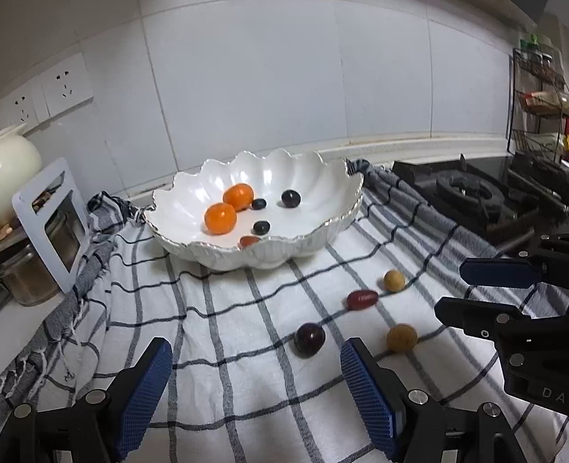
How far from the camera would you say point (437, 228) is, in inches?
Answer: around 12.3in
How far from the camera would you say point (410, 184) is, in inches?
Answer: around 14.7in
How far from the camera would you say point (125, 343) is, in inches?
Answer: around 9.2in
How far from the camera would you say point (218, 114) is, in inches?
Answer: around 17.4in
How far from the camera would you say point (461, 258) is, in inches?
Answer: around 10.9in
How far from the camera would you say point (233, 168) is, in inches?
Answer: around 18.4in
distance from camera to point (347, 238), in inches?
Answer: around 13.9in
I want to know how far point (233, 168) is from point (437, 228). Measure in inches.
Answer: around 13.1in
